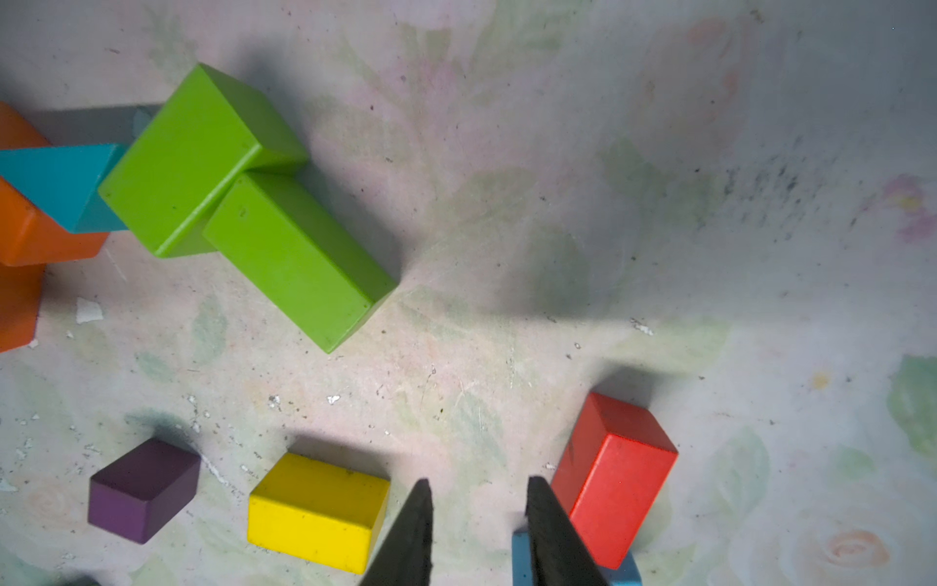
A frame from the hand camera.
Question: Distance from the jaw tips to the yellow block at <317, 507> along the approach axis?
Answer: 1.3 inches

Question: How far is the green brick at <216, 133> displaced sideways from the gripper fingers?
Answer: Left by 3.4 inches

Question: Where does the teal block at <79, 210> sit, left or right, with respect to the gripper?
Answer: Left

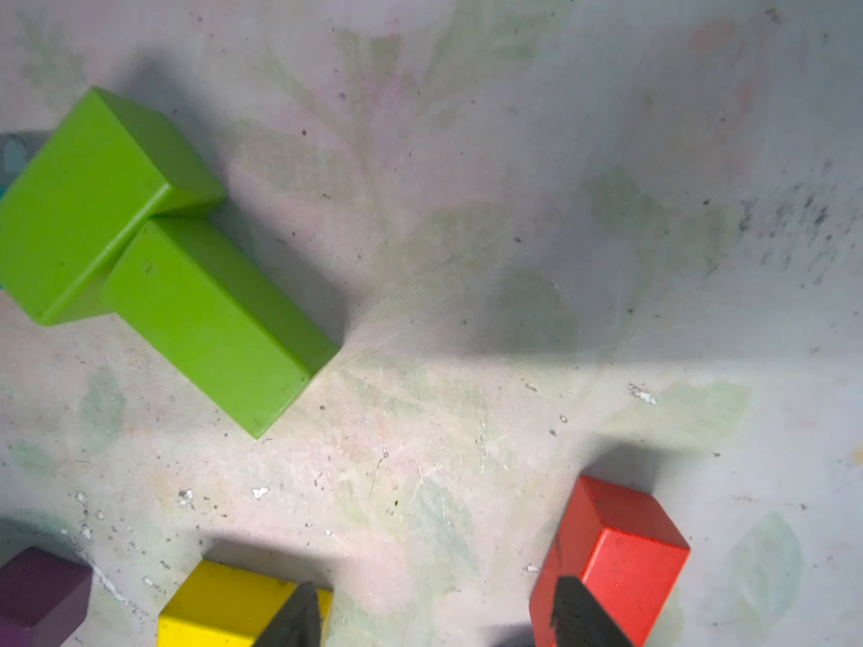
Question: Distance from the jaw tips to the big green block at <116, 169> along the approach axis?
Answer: 2.3 inches

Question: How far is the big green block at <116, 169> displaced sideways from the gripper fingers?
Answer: Left by 3.3 inches

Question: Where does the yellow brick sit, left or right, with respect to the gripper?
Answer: Left

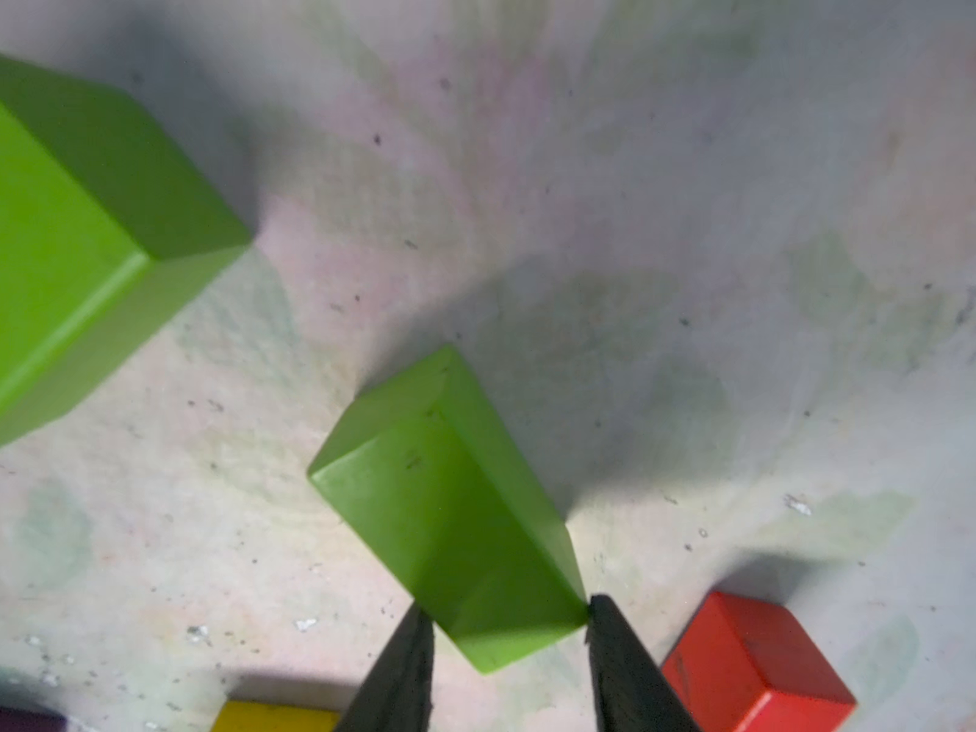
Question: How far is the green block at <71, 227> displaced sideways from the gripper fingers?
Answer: Left by 2.3 inches

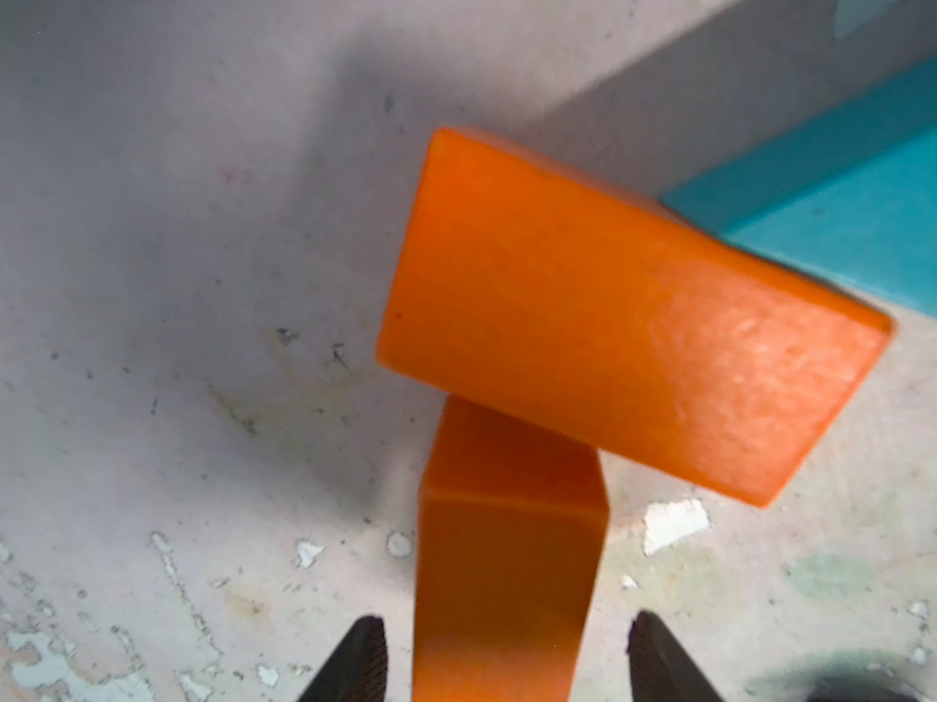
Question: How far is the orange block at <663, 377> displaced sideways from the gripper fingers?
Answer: Right by 0.7 inches

